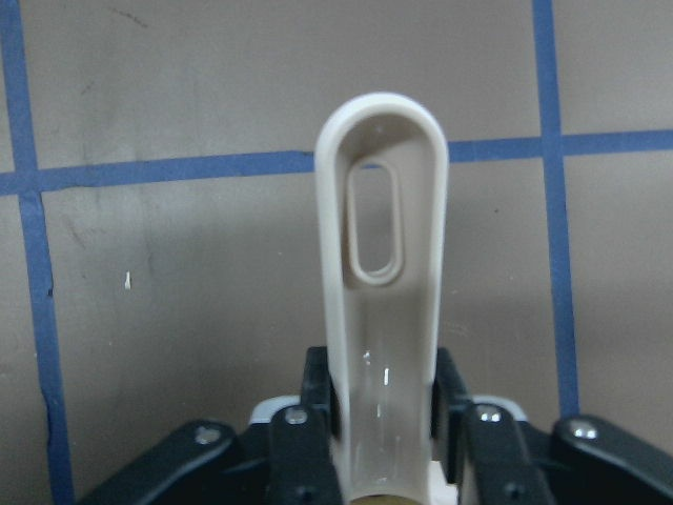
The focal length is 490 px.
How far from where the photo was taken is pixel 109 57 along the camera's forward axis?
0.218m

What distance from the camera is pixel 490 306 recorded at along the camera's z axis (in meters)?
0.230

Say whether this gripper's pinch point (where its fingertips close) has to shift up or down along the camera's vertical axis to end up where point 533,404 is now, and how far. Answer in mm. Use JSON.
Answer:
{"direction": "down", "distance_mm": 34}

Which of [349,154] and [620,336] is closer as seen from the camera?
[349,154]

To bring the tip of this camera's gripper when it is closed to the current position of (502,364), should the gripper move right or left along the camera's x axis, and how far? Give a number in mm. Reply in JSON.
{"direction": "right", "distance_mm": 62}

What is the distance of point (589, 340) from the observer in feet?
0.765

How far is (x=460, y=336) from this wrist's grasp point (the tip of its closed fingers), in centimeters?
8.2

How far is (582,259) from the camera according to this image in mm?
232

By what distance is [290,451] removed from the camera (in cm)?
9.1

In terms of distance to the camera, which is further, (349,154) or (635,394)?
(635,394)

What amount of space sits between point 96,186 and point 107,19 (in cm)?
7.5

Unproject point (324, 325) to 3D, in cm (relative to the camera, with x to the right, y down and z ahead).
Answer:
(-0.9, 3.4, 22.7)

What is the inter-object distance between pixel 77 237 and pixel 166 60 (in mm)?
89

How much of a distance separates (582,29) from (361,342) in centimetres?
18.7

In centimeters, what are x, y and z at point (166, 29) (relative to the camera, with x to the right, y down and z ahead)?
(-8.0, -9.9, 21.9)

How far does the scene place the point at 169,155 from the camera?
0.221 m

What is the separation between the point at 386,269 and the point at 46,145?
0.556 feet

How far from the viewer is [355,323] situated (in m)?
0.148

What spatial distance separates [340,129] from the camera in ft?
0.390

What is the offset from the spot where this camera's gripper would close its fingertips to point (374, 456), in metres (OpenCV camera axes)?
(-0.002, 0.028, 0.001)

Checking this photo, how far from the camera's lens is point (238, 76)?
0.222 metres

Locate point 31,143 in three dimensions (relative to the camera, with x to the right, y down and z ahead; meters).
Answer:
(-0.139, -0.048, 0.217)

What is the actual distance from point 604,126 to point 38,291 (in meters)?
0.270

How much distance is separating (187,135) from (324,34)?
77mm
